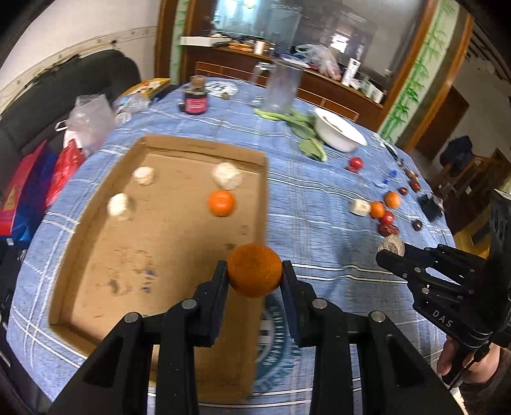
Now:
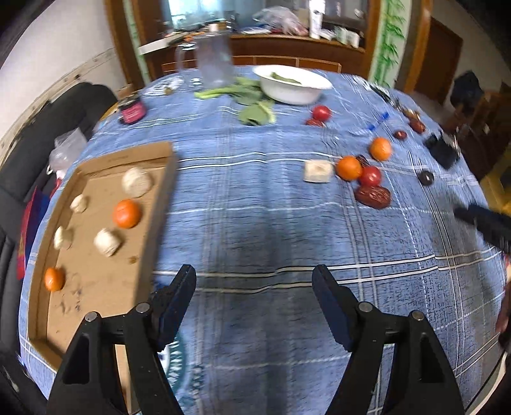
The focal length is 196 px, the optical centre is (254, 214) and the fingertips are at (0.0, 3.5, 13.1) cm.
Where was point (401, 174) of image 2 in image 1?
[402, 220]
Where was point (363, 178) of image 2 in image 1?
[384, 218]
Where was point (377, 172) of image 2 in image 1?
[392, 216]
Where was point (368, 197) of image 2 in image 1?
[386, 231]
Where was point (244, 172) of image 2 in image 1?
[314, 196]
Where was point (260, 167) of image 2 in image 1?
[323, 195]
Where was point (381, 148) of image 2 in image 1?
[394, 200]
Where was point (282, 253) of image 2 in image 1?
[343, 256]
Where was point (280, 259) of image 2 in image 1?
[342, 260]
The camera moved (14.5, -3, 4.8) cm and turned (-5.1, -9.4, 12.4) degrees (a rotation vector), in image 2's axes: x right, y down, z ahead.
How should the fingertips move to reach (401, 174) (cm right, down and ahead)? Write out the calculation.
Match in image 1: (402, 220)
Lens distortion: too large to triangulate
Depth by eye ~ 23.2 cm
Right of the camera ~ 22.2 cm
Down from the camera ~ -6.0 cm
Offset = (right, down, depth) - fingertips = (22.2, -6.0, 23.2) - (0.0, 3.5, 13.1) = (22.2, -9.5, 10.1) cm
Between the fingers? no
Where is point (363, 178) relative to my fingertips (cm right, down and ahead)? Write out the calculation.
Match in image 1: (384, 218)
Lens distortion: too large to triangulate
Depth by eye ~ 20.6 cm
Right of the camera ~ 13.1 cm
Down from the camera ~ -4.3 cm
Offset = (right, down, depth) - fingertips = (13.1, -4.3, 20.6) - (0.0, 3.5, 13.1) = (13.1, -7.8, 7.5) cm
Between the fingers? no
